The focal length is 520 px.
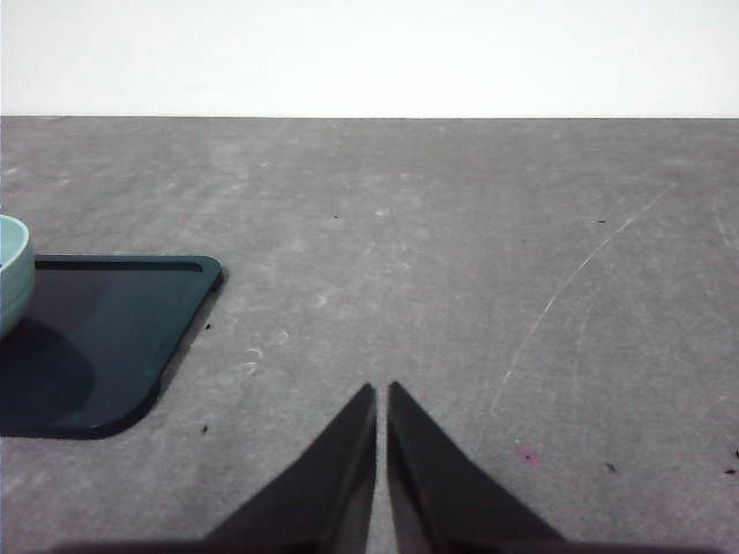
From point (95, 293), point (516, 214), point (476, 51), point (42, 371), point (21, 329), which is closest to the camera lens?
point (42, 371)

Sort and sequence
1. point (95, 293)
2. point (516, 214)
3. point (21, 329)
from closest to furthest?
1. point (21, 329)
2. point (95, 293)
3. point (516, 214)

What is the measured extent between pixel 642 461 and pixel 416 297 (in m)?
0.162

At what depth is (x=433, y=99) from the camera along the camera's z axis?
65.9 centimetres

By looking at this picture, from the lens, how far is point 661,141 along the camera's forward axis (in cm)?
58.6

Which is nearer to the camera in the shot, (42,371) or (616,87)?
(42,371)

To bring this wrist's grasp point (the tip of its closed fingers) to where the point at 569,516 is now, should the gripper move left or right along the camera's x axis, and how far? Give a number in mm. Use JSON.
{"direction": "right", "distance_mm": 79}

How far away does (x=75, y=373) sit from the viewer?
0.292 meters

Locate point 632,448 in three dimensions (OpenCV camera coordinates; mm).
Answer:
(120, 82, 247)

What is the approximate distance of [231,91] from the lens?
67.6cm

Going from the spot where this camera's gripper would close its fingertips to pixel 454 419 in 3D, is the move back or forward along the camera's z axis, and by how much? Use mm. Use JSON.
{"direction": "forward", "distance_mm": 141}

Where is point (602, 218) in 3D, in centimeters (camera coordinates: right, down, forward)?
(18.7, -4.8, 43.8)

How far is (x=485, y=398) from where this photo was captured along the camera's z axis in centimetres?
27.5

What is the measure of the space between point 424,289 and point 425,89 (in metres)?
0.382

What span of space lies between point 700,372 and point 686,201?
22.9 centimetres

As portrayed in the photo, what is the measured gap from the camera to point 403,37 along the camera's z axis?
2.043 feet

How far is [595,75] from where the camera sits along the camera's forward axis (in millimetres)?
627

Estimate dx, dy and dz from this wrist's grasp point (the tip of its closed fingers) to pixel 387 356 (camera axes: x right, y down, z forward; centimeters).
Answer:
(0.4, 1.7, 18.0)

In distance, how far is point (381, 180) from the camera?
513mm

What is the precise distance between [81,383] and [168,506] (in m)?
0.099

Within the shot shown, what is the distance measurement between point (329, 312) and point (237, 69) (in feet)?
1.487

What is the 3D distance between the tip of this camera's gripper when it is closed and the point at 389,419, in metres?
0.021

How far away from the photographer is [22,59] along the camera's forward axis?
26.65 inches

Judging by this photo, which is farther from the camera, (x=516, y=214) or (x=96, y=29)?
(x=96, y=29)

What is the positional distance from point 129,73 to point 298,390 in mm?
580

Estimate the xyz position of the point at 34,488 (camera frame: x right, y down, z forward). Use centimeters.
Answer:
(-15.6, 9.7, 23.6)
